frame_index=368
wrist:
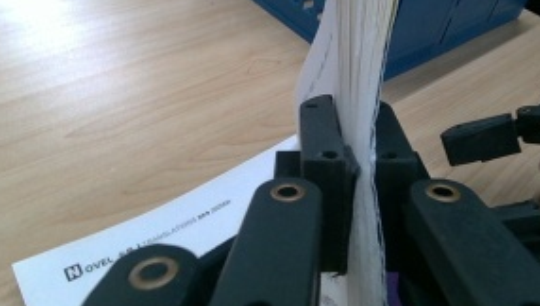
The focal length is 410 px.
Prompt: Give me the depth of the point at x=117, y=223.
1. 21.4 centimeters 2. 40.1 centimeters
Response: 1

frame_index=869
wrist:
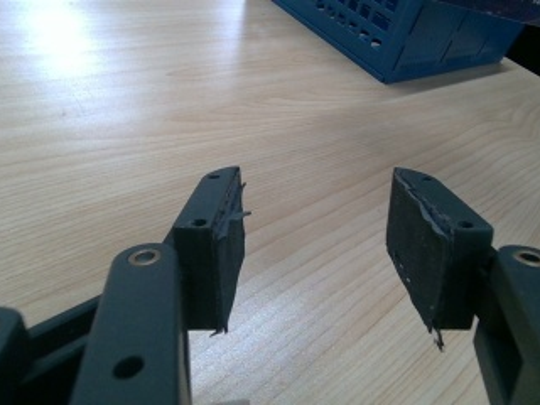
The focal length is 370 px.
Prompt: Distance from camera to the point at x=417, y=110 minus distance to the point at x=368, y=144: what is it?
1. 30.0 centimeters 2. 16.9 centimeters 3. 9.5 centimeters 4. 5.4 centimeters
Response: 4

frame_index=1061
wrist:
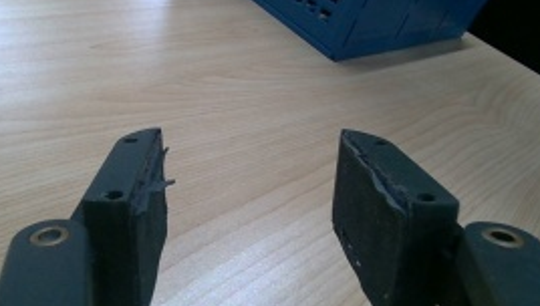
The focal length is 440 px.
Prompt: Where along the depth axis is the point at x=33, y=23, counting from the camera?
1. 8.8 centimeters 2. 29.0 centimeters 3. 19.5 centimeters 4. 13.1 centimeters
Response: 2

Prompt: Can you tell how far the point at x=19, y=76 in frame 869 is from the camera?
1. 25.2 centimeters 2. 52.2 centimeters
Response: 1

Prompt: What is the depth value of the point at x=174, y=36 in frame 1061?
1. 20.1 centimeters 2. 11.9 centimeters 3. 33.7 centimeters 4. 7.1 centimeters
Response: 3

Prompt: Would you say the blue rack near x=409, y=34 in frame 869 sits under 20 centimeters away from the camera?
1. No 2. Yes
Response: 1

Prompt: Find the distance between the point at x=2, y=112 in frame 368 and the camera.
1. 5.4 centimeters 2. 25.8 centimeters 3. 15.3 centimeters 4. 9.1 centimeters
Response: 2

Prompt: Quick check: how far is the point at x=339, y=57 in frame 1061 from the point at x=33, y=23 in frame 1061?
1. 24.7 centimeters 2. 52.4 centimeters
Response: 1

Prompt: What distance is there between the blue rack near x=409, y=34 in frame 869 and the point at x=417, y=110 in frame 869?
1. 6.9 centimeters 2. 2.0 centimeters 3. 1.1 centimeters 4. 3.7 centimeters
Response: 1

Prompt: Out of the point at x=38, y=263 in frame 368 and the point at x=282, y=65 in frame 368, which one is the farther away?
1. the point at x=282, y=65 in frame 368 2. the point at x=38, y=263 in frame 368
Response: 1

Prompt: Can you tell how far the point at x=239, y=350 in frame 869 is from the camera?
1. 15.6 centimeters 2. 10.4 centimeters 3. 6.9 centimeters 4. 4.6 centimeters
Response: 1

